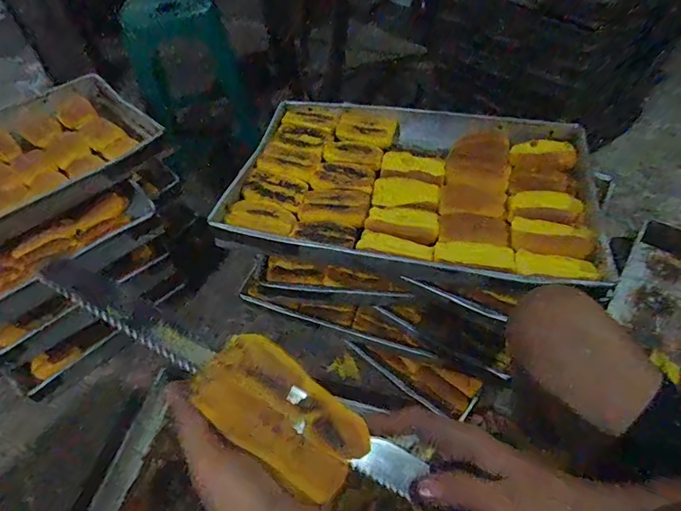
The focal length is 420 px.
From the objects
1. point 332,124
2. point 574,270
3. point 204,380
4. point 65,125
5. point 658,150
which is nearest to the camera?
point 204,380

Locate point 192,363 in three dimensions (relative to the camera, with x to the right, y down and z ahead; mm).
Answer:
(-96, 70, 272)

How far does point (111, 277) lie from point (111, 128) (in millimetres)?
334

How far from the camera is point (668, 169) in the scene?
3.635 feet

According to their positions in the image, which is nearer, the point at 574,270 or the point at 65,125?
the point at 574,270

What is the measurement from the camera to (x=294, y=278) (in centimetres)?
77.4

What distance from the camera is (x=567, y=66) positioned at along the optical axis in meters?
0.707

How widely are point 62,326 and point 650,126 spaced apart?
4.315ft

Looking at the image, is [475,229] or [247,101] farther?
[247,101]

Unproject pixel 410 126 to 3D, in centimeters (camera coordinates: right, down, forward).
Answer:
(14.6, -26.8, 87.1)

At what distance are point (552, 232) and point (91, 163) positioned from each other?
35.82 inches

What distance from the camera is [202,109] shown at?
1.032 metres

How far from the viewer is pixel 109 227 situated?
0.889 meters

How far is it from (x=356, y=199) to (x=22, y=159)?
745 mm

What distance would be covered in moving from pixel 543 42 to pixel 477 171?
224mm

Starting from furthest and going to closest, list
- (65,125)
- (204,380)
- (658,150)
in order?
1. (658,150)
2. (65,125)
3. (204,380)

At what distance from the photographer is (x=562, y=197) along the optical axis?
0.720m

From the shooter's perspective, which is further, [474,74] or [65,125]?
[65,125]

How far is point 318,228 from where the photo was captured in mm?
690

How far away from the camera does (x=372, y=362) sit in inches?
33.42

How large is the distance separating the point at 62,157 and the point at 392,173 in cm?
70.1

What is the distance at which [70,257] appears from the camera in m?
0.823

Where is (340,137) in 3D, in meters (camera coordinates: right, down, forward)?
(0.000, -0.236, 0.835)
